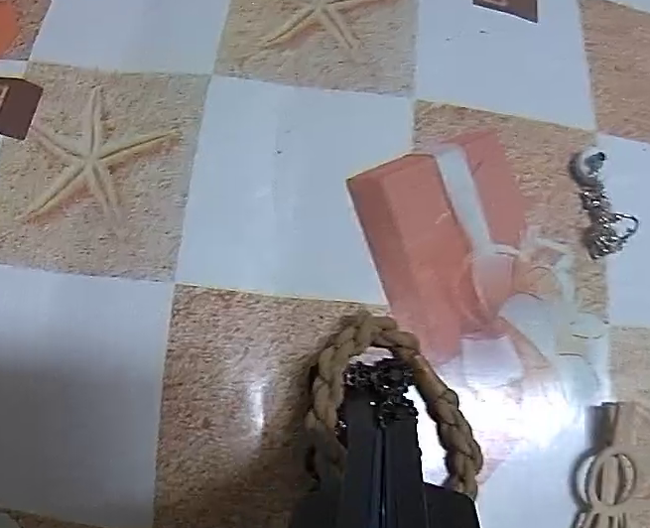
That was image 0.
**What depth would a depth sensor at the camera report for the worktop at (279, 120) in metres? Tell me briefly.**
Roughly 0.178 m.

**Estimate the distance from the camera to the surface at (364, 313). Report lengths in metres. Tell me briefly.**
It's 0.164 m away.

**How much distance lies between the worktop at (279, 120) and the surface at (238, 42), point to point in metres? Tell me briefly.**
About 0.032 m.

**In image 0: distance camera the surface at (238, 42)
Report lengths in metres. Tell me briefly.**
That's 0.184 m.

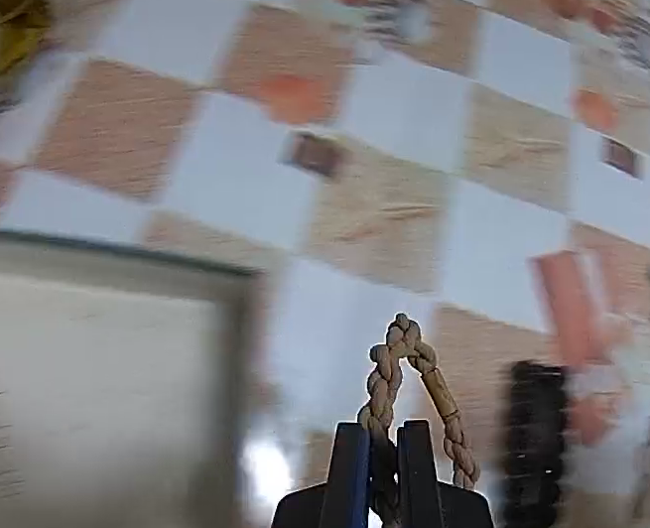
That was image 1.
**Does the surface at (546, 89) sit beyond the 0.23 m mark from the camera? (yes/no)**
yes

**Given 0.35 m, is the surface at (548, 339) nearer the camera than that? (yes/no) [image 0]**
yes

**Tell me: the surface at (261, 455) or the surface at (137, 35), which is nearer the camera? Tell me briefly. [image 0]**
The surface at (261, 455).

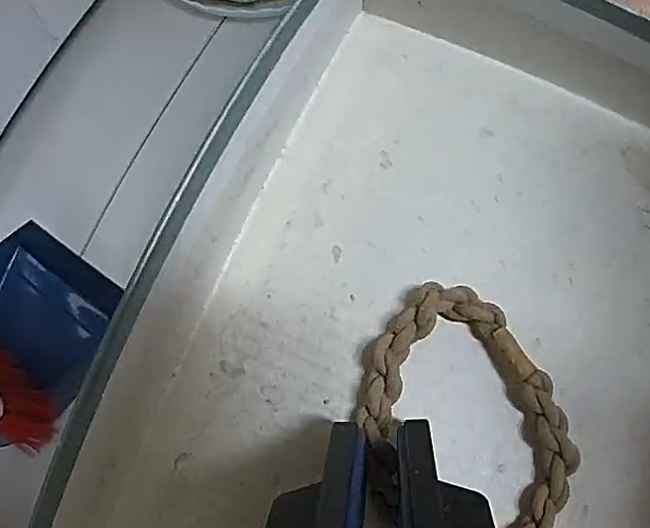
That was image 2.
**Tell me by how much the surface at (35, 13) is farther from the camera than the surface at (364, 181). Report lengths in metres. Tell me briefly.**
0.585 m.

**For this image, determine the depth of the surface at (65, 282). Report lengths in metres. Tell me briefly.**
Depth: 0.736 m.

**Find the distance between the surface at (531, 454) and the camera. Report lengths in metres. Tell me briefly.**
Maybe 0.130 m.

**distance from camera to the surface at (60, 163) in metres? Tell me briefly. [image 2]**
Approximately 0.807 m.

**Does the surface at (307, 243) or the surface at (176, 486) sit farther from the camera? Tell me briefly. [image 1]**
The surface at (307, 243).

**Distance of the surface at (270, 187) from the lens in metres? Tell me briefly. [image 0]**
0.172 m or so.

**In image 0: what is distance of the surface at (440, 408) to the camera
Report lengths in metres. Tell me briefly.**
Approximately 0.150 m.

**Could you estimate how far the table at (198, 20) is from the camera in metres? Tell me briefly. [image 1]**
0.299 m, roughly.

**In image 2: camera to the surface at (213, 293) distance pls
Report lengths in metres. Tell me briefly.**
It's about 0.146 m away.

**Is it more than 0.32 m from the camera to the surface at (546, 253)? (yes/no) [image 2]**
no

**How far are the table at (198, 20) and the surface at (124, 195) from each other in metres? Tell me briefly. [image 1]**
Estimated: 0.109 m.

